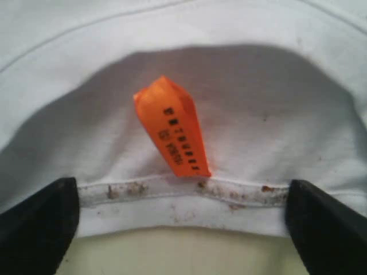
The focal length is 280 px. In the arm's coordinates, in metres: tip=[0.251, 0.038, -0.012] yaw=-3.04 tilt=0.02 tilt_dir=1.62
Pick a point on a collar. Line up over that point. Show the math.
Collar: at (183, 192)
Where the gripper would land: (186, 200)
Offset right in the picture: about -0.002 m
Offset up in the picture: about 0.003 m
Picture right, in the arm's axes = (cos(yaw), sin(yaw)) = (cos(-3.04), sin(-3.04)) = (-0.995, -0.101)
Picture up, in the arm's axes = (-sin(yaw), cos(yaw)) = (0.101, -0.995)
Move = offset right * picture right + offset up * picture up = -0.002 * (-0.995, -0.101) + 0.003 * (0.101, -0.995) = (0.002, -0.003) m
Target = tip + move = (0.251, 0.038) + (0.002, -0.003) = (0.253, 0.035) m
Distance to move = sqrt(0.002^2 + (-0.003)^2) = 0.004 m
Lined up already (within 0.02 m)? 0.004 < 0.02, so yes
